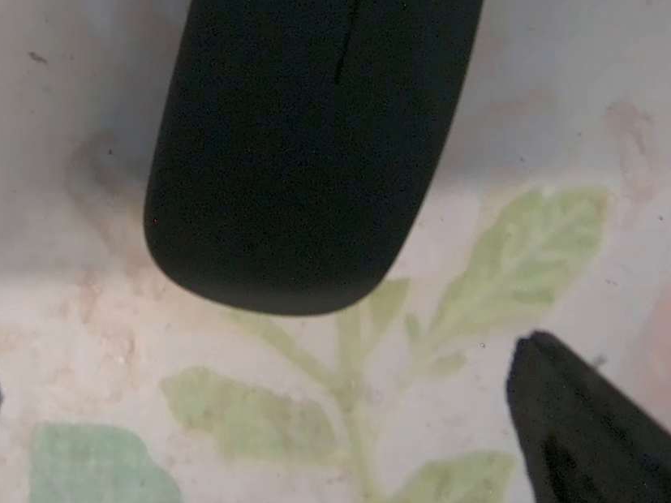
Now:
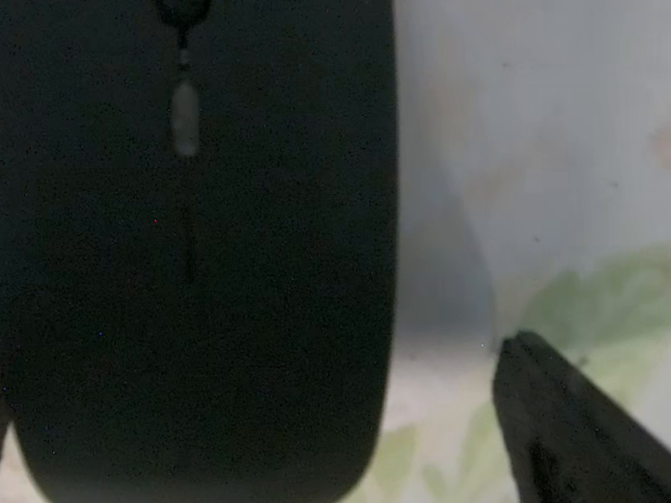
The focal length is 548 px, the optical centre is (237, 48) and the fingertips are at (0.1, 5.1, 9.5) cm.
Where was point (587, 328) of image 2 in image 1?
[539, 234]
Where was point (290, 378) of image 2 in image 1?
[367, 183]
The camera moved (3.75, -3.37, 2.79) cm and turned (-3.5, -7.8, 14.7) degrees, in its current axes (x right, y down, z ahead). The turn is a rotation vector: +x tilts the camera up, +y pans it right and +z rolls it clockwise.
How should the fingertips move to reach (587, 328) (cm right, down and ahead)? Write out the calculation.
Match in image 1: (539, 234)
Lens distortion: small
Corrected for the turn = (539, 234) rotated by (3.5, 7.8, -14.7) degrees = (676, 115)
Parallax in y = 115 - 328 = -213 px
Pixels from centre = 115 - 48 = 67 px
Depth = (focal length * move down - pixels from centre * move ahead) / parallax = (548 * (-3.37) - 67 * 2.79) / (-213) = (-1846.76 - 186.93) / (-213) = -2033.69 / (-213) = 9.5 cm
Right of the camera ~ 6.0 cm
Down from the camera ~ 4.6 cm
From the fingertips = (right, down, depth) - fingertips = (6.0, 4.6, 9.5) - (0.1, 5.1, 9.5) = (5.9, -0.5, 0.0) cm
Would closing now pinch that exact spot? no
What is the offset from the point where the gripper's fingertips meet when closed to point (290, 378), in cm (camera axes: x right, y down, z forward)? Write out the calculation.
Match in image 1: (367, 183)
Lens distortion: small
Corrected for the turn = (367, 183) rotated by (3.5, 7.8, -14.7) degrees = (474, 105)
Parallax in y = 105 - 378 = -273 px
Pixels from centre = 105 - 48 = 57 px
Depth = (focal length * move down - pixels from centre * move ahead) / parallax = (548 * (-3.37) - 57 * 2.79) / (-273) = (-1846.76 - 159.03) / (-273) = -2005.79 / (-273) = 7.3 cm
Right of the camera ~ 0.7 cm
Down from the camera ~ 4.1 cm
From the fingertips = (right, down, depth) - fingertips = (0.7, 4.1, 7.3) - (0.1, 5.1, 9.5) = (0.6, -1.0, -2.2) cm
Would closing now pinch that exact spot? maybe
